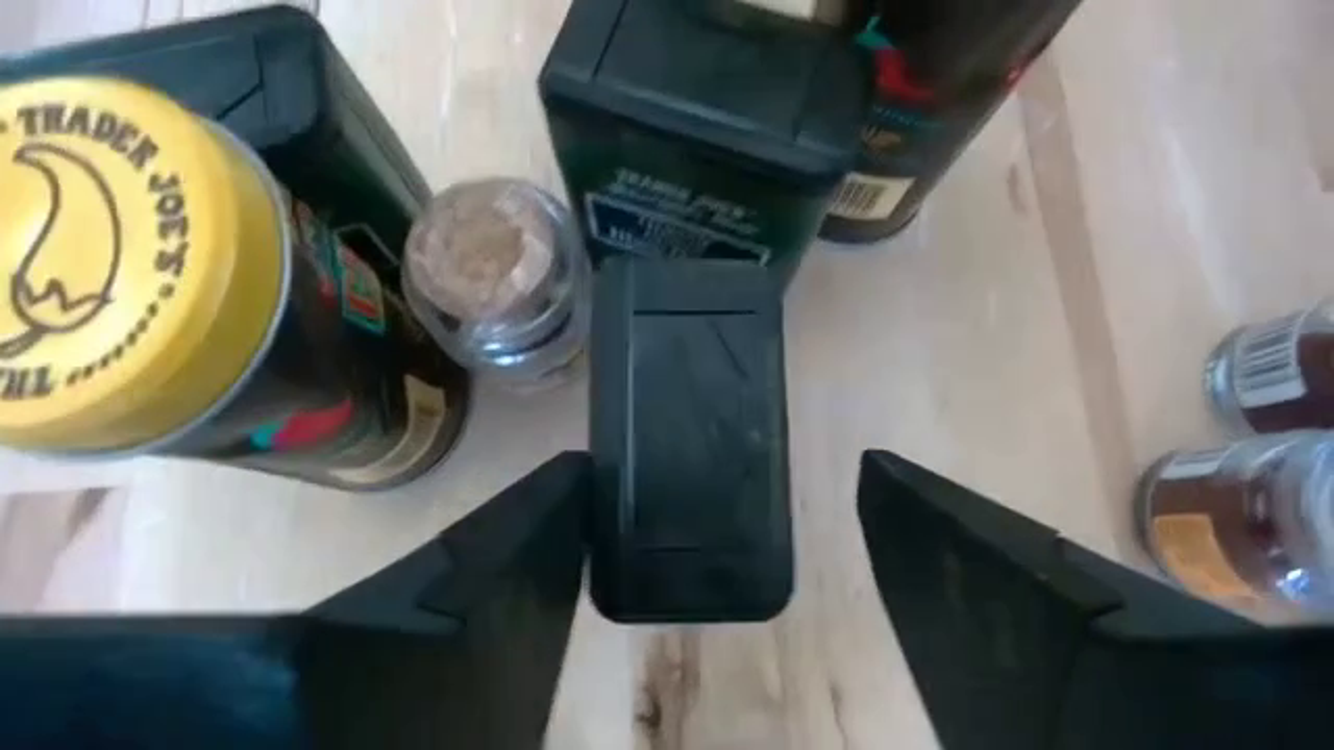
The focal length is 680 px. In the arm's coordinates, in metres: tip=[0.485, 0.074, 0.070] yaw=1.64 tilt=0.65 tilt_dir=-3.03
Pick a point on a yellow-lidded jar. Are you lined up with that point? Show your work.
Yellow-lidded jar: at (140, 226)
Spot straight below the gripper: (730, 485)
Gap right in the picture ≈ -0.073 m
Gap up in the picture ≈ 0.027 m
Picture right, in the arm's axes = (cos(yaw), sin(yaw)) = (cos(1.64), sin(1.64)) = (-0.069, 0.998)
Picture up, in the arm's axes = (-sin(yaw), cos(yaw)) = (-0.998, -0.069)
Move = gap right × picture right + gap up × picture up = -0.073 × (-0.069, 0.998) + 0.027 × (-0.998, -0.069) = (-0.022, -0.075) m
New position = tip + move = (0.485, 0.074) + (-0.022, -0.075) = (0.463, -0.001) m
Length of the move = √((-0.022)² + (-0.075)²) = 0.078 m
Lined up (within 0.02 m)? 0.078 ≥ 0.02, so no
